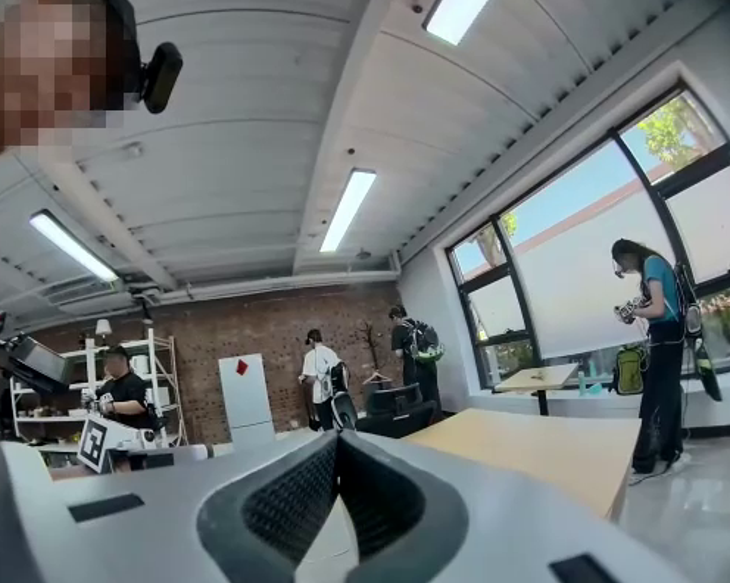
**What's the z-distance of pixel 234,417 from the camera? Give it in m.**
2.03 m

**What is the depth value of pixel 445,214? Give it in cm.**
290 cm

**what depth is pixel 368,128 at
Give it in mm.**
1582 mm

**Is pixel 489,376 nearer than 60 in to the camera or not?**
no

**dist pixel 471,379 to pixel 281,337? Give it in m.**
2.82 m

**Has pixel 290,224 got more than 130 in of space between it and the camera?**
no

